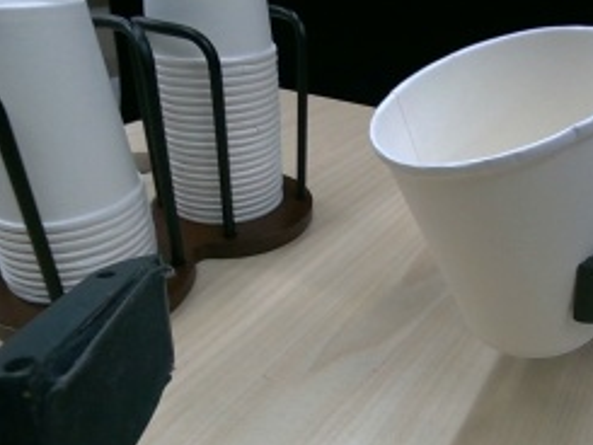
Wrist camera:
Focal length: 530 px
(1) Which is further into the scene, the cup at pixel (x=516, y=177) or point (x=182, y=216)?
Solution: Point (x=182, y=216) is the more distant one.
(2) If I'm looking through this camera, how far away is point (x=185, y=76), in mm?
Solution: The camera is 286 mm from point (x=185, y=76).
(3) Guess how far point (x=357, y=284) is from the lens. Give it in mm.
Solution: Roughly 294 mm.
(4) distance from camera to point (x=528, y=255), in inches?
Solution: It's roughly 5.6 in from the lens.
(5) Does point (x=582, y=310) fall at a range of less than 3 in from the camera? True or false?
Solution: false
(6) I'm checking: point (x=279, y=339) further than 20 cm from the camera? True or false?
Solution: true
